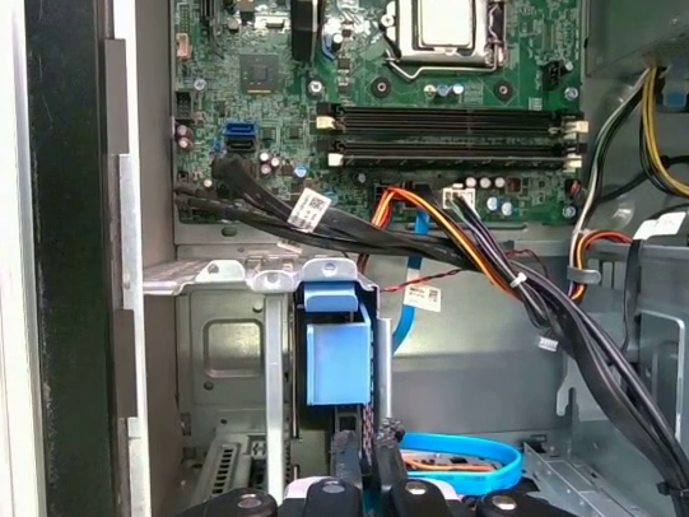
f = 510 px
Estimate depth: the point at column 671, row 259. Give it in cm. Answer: I'd say 24.1 centimetres.
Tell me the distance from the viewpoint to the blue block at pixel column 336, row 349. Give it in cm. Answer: 16.3 centimetres from the camera.
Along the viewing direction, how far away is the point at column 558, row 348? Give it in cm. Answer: I'd say 34.2 centimetres.
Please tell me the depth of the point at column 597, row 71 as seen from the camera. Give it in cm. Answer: About 31.4 centimetres from the camera.
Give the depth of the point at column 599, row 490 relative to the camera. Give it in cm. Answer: Looks like 28.7 centimetres.
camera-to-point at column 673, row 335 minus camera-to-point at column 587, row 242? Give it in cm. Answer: Close to -5.0 centimetres.
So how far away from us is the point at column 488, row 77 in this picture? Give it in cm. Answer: About 30.4 centimetres from the camera.
